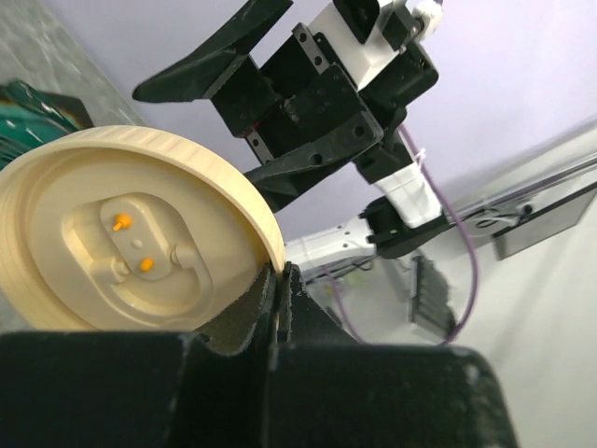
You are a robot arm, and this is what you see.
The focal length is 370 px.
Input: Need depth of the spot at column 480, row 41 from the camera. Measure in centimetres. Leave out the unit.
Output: 71.8
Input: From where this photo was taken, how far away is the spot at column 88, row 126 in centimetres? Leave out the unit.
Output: 59.9
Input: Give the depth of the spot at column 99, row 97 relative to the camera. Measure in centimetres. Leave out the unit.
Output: 69.3
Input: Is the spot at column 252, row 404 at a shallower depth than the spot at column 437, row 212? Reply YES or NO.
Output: YES
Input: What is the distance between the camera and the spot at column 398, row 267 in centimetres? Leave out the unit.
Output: 98.9
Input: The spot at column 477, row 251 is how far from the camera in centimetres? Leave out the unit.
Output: 104.2
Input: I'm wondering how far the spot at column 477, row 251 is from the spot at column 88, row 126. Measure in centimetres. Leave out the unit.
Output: 99.8
